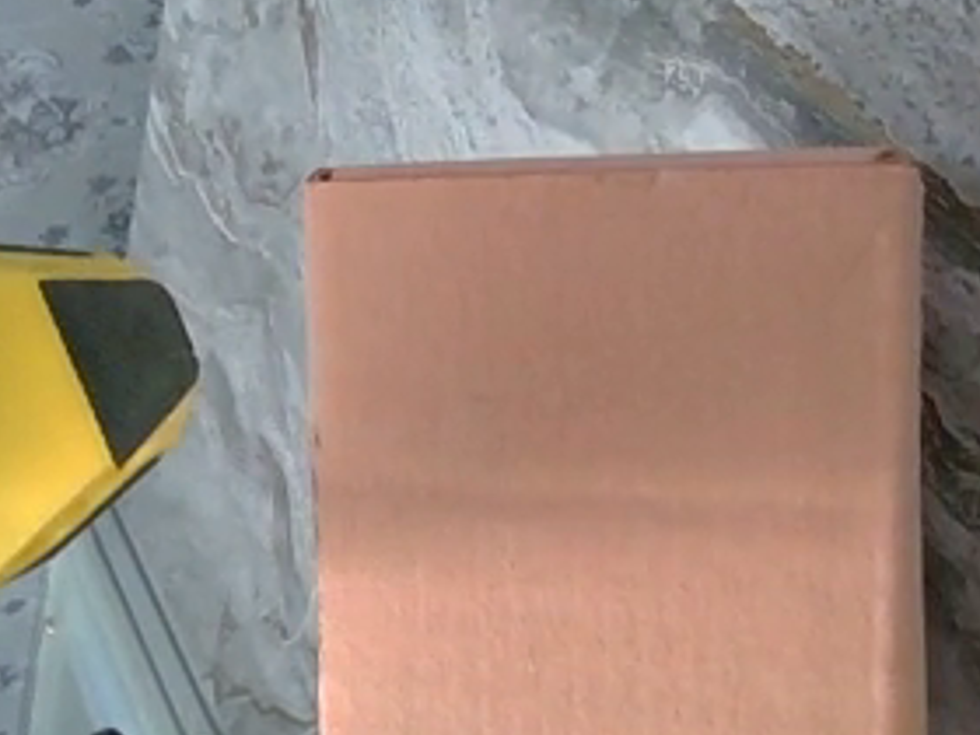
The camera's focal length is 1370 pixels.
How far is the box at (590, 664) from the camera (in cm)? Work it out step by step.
True span ≈ 4.3 cm
Endpoints: (323, 667), (921, 662)
Apparent span = sqrt((921 - 323)^2 + (667 - 662)^2) = 598 px
Distance from the camera = focal length * true span / apparent span = 1370 * 4.3 / 598 = 9.9 cm
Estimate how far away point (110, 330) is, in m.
0.195
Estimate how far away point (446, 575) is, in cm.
10.2
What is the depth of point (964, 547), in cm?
22.0
